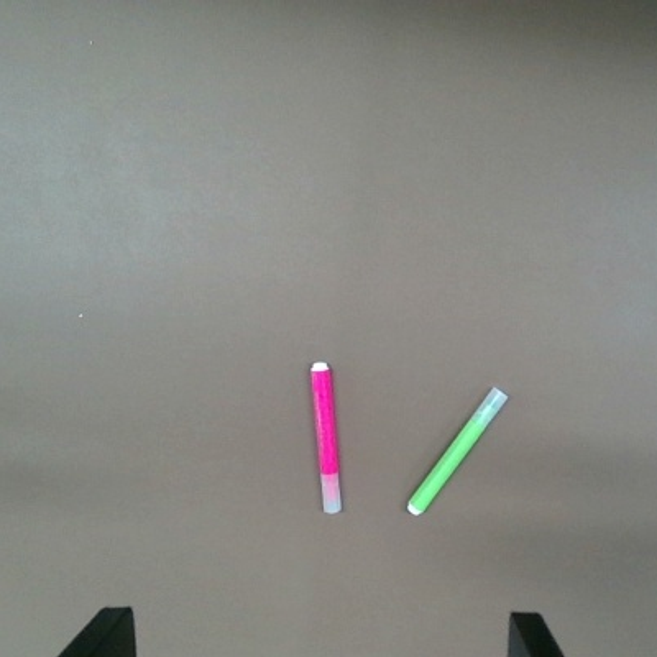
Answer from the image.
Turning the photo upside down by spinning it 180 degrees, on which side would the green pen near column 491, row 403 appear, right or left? left
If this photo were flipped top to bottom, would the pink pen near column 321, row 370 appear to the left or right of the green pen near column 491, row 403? left
